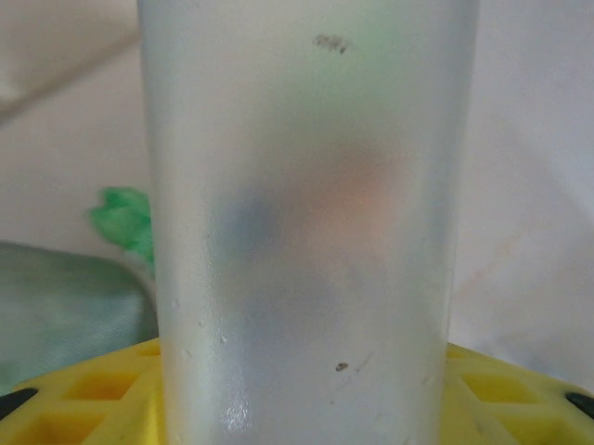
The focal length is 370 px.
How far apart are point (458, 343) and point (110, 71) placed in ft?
1.686

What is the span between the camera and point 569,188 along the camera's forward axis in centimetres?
29.3

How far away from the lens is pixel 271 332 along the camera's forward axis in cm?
5.7

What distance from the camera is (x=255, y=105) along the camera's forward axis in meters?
0.056

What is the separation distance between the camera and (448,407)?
2.47 inches

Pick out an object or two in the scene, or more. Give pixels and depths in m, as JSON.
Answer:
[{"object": "frosted translucent bottle", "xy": [306, 212], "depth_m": 0.057}]

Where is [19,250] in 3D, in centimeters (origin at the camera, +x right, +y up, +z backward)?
(-23.8, -2.4, -31.1)

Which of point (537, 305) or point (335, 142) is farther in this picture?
point (537, 305)

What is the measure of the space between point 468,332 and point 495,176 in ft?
0.441

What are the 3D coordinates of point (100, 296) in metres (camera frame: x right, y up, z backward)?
(-0.184, -0.070, -0.342)

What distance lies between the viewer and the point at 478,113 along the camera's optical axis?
1.065ft

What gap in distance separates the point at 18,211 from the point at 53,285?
0.260 m

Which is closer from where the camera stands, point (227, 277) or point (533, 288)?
point (227, 277)

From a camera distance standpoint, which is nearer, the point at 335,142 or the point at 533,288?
the point at 335,142

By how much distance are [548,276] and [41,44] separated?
24.66 inches

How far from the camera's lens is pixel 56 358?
0.273 metres

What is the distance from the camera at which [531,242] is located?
295 mm

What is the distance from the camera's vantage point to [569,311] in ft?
0.916
